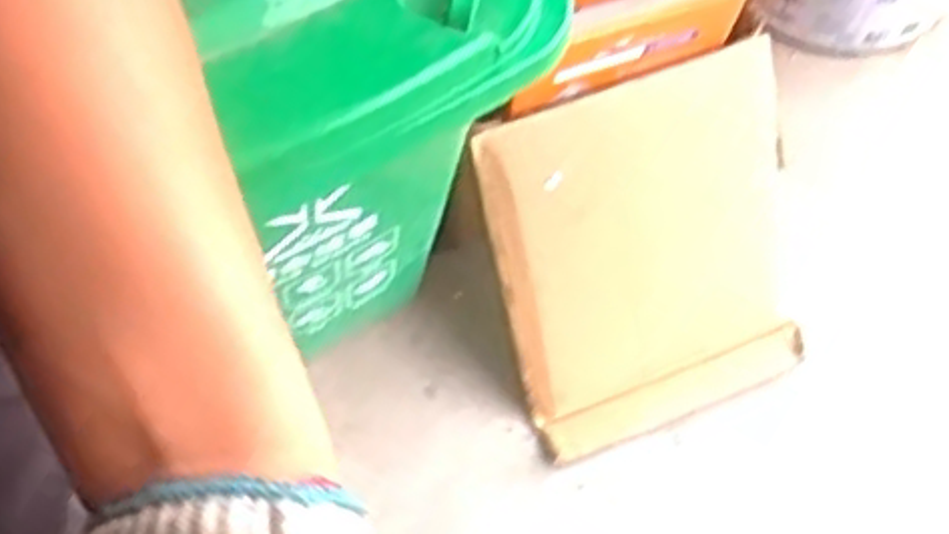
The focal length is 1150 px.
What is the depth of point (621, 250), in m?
0.904
